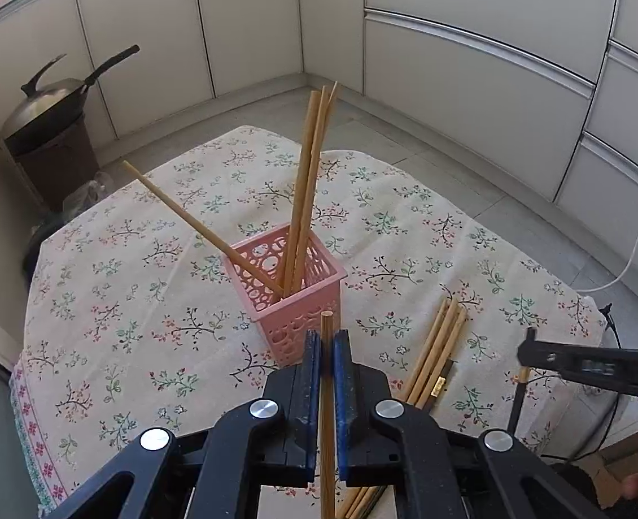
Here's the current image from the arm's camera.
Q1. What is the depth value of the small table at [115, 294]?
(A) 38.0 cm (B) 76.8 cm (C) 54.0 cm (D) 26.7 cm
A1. A

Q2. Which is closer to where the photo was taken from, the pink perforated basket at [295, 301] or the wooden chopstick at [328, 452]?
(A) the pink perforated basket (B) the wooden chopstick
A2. B

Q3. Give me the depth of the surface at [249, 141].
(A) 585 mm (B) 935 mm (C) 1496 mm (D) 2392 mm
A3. A

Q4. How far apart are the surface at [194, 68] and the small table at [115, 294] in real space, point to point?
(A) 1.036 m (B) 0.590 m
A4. A

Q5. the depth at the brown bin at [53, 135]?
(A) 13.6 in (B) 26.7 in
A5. B

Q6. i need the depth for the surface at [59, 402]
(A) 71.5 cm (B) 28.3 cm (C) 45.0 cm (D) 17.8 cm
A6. B

